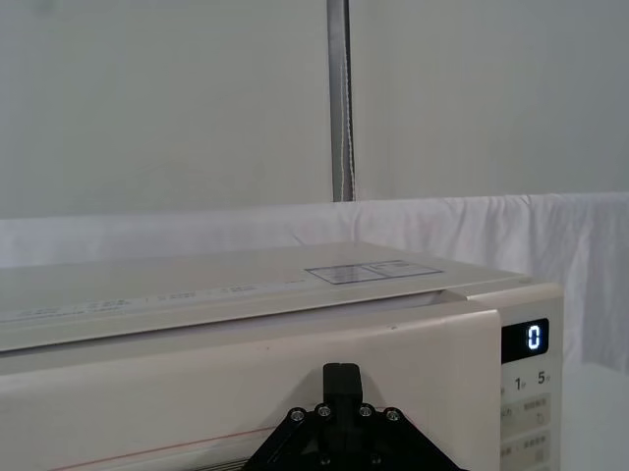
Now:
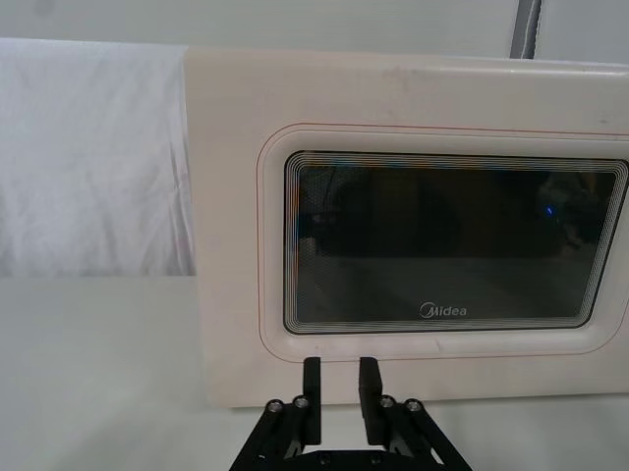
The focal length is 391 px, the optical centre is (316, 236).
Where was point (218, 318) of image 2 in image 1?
out of view
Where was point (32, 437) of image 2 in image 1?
out of view
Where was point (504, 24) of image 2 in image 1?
[321, 158]
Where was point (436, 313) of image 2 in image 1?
out of view
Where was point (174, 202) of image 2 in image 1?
out of view
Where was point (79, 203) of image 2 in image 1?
out of view
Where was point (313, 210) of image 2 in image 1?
out of view
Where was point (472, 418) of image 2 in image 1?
out of view
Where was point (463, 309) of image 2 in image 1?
out of view
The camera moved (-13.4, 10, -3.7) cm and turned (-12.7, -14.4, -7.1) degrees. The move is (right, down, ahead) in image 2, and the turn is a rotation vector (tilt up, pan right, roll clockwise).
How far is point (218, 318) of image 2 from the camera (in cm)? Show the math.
In image 1: out of view, so can't triangulate
Depth ~ 25.4 cm
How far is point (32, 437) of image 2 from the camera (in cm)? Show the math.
In image 1: out of view, so can't triangulate
Depth ~ 28.0 cm
